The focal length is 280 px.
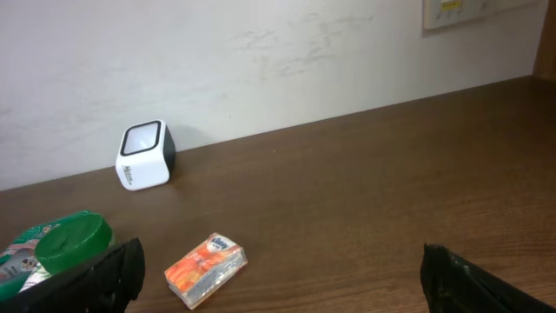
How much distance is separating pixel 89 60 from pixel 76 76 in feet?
0.15

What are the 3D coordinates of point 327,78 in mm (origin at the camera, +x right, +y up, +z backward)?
(109, 162, -594)

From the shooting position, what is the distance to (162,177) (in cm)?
52.1

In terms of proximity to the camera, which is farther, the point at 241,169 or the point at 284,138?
the point at 284,138

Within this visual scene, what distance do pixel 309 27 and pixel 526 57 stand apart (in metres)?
0.47

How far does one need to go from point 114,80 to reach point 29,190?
1.096ft

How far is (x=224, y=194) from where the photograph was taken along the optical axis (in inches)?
17.92

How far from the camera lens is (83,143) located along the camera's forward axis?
0.63 m

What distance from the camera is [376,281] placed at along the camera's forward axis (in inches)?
10.53

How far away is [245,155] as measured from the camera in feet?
1.84

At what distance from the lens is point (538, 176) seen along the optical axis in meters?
0.34

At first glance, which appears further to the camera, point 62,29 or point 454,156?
point 62,29

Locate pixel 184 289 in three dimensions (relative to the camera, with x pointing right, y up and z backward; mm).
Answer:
(-88, -130, -272)

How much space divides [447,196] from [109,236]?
398mm

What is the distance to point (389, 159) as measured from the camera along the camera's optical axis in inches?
17.45

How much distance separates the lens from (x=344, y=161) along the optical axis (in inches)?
18.34

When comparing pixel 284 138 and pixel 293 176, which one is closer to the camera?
pixel 293 176

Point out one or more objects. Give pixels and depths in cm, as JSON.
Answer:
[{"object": "wall", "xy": [305, 52], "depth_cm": 56.7}]
